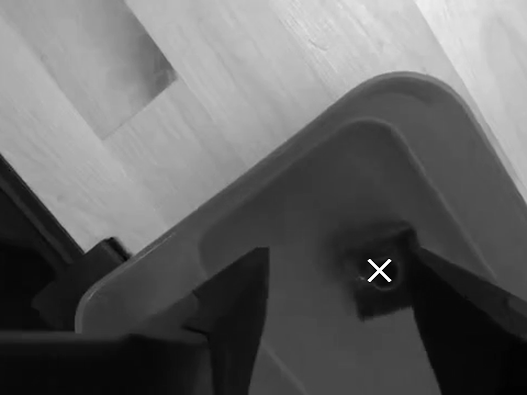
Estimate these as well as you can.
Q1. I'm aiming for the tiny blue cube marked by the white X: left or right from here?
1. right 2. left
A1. 1

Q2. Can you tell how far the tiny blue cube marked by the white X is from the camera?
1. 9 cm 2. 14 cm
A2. 2

